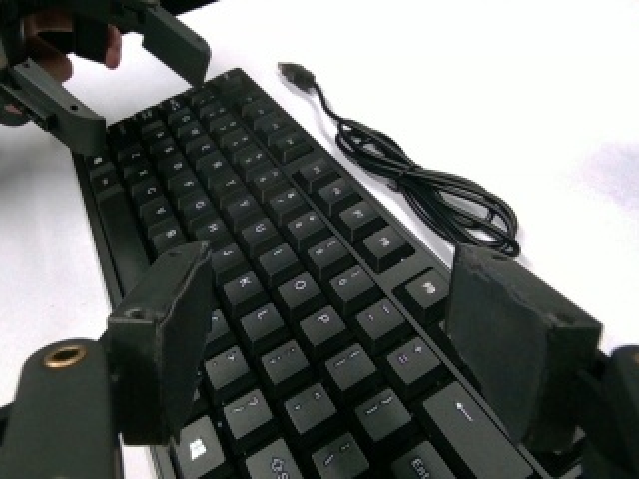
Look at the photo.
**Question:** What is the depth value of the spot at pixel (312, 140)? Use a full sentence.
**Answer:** The camera is separated from the spot at pixel (312, 140) by 24.1 cm.

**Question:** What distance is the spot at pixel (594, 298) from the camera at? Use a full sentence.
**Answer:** Seen from the camera, the spot at pixel (594, 298) lies at a depth of 18.0 cm.

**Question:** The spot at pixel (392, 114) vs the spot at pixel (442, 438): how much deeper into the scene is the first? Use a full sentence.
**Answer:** Relative to the spot at pixel (442, 438), the spot at pixel (392, 114) is further back by 14.3 cm.

